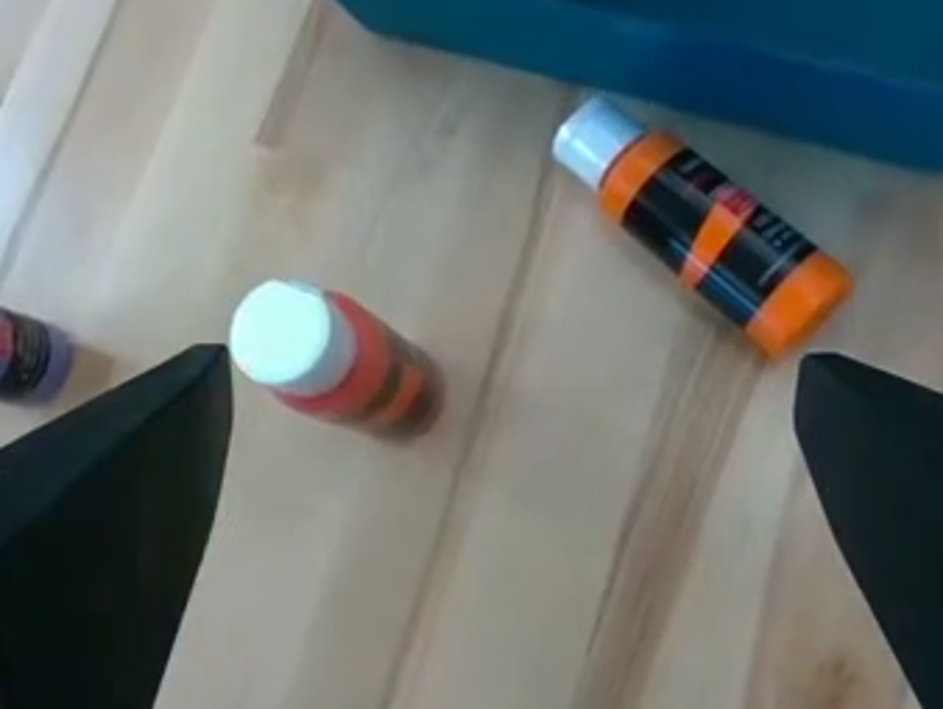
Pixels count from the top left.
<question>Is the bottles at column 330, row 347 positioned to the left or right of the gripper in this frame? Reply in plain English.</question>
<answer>Pretty sure it's left.</answer>
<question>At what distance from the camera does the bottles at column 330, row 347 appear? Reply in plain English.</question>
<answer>Depth: 22.2 centimetres.</answer>
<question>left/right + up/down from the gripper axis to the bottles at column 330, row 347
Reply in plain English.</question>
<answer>Shift 3.6 centimetres to the left and 4.8 centimetres down.</answer>
